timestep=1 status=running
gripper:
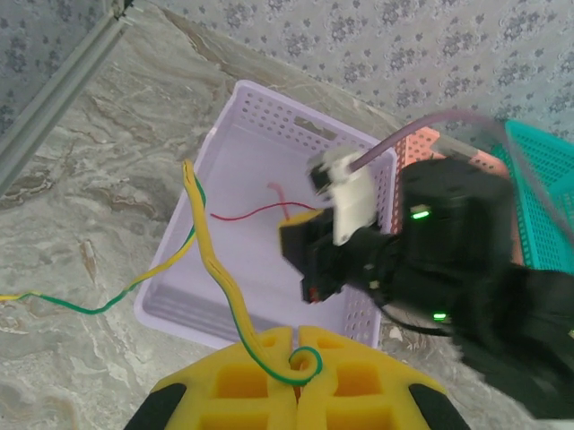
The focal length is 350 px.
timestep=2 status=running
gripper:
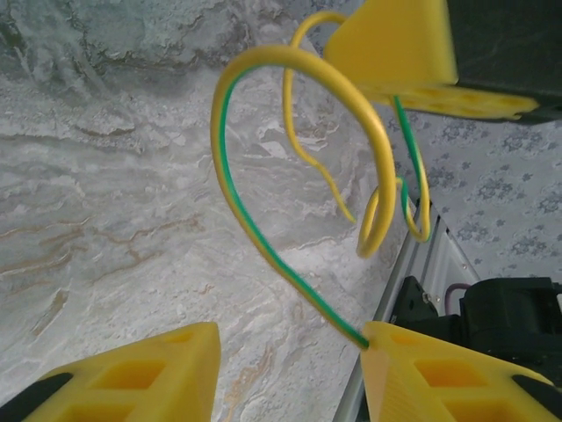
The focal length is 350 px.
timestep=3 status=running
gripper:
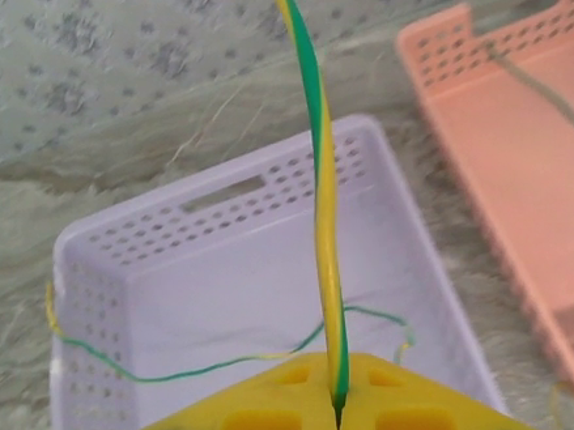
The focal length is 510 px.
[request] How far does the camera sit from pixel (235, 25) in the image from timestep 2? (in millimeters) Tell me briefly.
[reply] Depth: 387 millimetres.
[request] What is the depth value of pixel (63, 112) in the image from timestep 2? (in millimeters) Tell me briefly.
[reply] Around 214 millimetres.
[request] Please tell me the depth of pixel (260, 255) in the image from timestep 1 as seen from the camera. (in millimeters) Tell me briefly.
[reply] Approximately 472 millimetres.
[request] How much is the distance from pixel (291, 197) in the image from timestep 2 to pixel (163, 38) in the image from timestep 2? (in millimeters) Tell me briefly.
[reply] It comes to 182 millimetres.
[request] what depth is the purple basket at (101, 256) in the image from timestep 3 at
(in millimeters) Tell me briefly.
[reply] It's roughly 419 millimetres from the lens.
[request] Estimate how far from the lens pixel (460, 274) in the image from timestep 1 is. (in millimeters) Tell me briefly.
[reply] 225 millimetres, roughly.
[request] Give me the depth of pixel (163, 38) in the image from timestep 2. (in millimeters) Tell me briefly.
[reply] Roughly 299 millimetres.
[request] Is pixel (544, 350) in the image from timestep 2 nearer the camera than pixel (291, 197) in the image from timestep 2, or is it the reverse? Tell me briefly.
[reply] Going with pixel (544, 350) in the image from timestep 2.
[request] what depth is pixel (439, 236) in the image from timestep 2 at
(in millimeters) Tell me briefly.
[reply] Pixel (439, 236) in the image from timestep 2 sits about 576 millimetres away.
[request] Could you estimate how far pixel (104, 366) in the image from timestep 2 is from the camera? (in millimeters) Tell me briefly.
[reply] Roughly 67 millimetres from the viewpoint.
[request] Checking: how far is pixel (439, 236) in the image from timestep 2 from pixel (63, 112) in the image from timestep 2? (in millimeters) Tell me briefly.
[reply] Just about 547 millimetres.
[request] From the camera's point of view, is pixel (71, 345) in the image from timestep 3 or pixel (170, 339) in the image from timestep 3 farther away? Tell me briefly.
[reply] Pixel (170, 339) in the image from timestep 3 is the farther one.
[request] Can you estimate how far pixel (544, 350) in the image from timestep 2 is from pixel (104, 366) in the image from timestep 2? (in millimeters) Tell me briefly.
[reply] Just about 297 millimetres.
